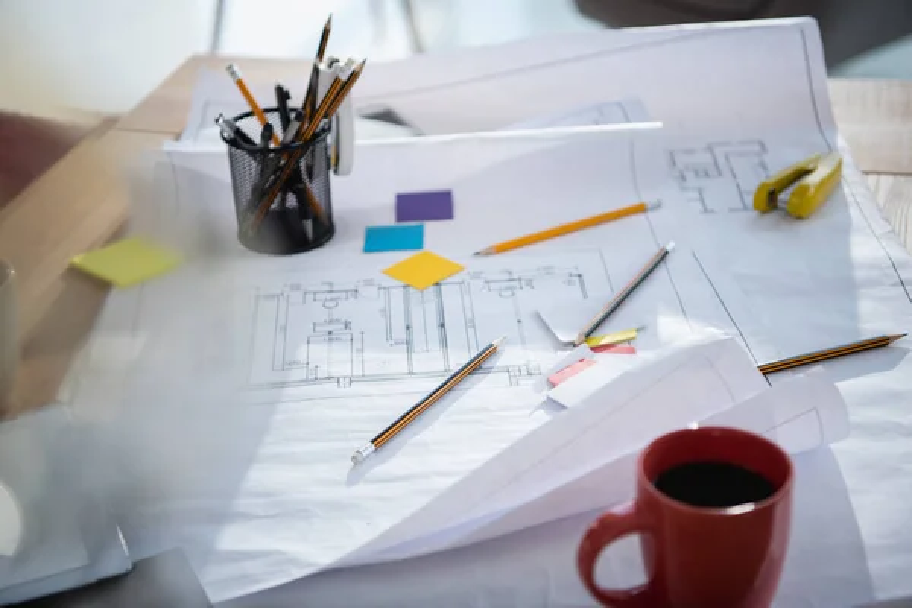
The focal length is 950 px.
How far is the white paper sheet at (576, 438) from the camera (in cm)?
49.6
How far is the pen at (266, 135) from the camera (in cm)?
71.9
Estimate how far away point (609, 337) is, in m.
0.635
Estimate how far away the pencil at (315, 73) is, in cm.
73.4
